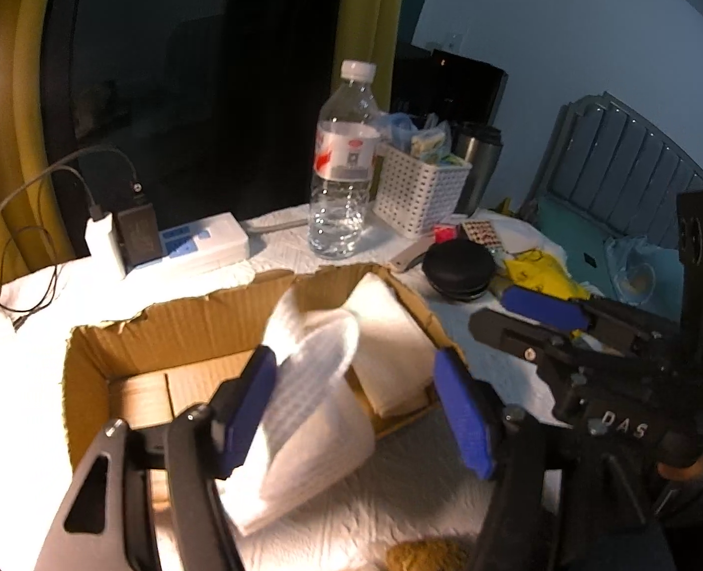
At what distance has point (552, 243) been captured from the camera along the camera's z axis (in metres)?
0.405

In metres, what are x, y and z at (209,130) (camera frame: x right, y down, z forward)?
(-0.357, -0.384, 0.630)

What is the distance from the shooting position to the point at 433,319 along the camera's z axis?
0.221 m

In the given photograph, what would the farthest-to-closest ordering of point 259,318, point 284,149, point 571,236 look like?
1. point 571,236
2. point 284,149
3. point 259,318

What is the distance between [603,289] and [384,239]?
1271mm

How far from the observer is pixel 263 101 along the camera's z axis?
69.0 cm

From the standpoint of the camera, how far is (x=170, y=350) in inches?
8.08

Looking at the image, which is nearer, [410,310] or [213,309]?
[213,309]

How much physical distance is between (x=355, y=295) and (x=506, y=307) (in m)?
0.123

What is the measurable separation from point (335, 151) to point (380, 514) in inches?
12.11

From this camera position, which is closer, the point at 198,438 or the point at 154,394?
the point at 198,438

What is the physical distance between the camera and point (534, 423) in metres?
0.070

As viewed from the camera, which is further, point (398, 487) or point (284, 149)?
point (284, 149)

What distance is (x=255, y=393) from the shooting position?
96 mm

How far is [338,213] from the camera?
0.324 metres

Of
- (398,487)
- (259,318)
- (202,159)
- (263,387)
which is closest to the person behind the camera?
(263,387)

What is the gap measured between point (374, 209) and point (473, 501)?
41.1 centimetres

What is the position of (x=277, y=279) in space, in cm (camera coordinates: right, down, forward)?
(-5.5, -0.5, 22.0)

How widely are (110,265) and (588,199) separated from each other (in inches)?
89.89

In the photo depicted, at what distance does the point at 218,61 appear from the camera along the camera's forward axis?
52.9cm

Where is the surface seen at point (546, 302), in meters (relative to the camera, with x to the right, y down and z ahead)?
(0.121, 0.012, 0.161)

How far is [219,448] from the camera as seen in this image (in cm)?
6.8

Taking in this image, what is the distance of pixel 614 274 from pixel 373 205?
1.550 metres
